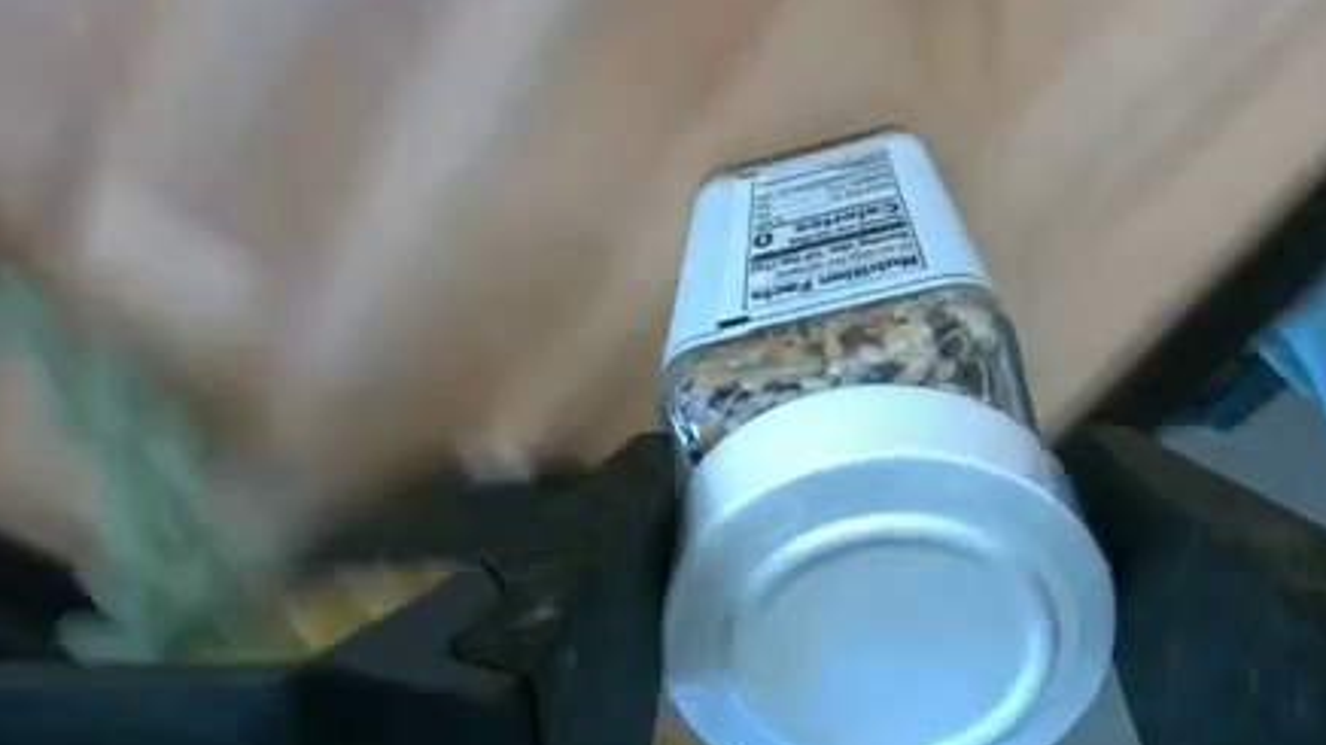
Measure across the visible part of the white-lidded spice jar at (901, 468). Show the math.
Actual size ~ 3.5 cm
Endpoints: (682, 468), (1059, 468)
Size in the image = 1059 - 682 = 377 px
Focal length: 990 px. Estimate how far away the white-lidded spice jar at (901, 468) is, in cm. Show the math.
Distance = focal length * actual size / size in the image = 990 * 3.5 / 377 = 9.2 cm
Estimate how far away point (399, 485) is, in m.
0.216
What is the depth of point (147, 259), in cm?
19.1
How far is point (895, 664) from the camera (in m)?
0.088
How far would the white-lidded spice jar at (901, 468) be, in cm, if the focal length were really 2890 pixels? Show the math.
Distance = focal length * actual size / size in the image = 2890 * 3.5 / 377 = 26.8 cm
